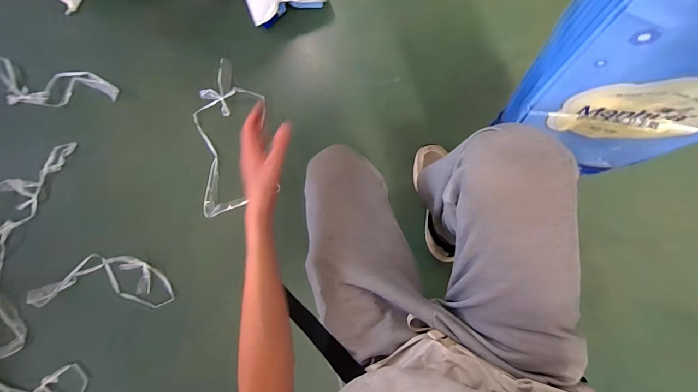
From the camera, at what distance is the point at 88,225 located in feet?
3.576

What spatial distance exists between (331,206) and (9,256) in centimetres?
99.2

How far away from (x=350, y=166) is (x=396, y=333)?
291 mm

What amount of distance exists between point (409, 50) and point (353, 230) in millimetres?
543

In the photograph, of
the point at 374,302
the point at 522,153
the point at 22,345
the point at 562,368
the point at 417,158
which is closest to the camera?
the point at 522,153

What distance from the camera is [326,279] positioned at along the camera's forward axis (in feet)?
1.716

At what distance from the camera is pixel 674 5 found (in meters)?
0.225

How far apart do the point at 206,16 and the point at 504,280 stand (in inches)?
41.97

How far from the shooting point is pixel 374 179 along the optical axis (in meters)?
0.611

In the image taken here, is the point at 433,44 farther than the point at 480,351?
Yes

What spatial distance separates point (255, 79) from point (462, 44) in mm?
549

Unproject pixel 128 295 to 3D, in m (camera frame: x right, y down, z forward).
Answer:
(-0.614, 0.278, 0.896)

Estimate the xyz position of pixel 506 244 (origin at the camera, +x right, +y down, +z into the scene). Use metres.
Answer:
(0.165, 0.051, 0.337)

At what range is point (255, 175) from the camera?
0.462 metres

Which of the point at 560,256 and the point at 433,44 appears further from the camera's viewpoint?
the point at 433,44

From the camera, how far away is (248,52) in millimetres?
859

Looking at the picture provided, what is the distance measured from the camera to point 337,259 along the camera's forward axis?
515mm

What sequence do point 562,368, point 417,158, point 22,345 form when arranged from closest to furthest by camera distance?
point 562,368
point 417,158
point 22,345

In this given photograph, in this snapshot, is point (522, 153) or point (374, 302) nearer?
point (522, 153)

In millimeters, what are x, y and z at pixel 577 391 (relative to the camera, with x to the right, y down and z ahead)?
(304, 259, 428)

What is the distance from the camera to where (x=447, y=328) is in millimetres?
453

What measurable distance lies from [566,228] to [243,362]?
1.349 ft

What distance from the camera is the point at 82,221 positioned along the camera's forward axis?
105.5cm
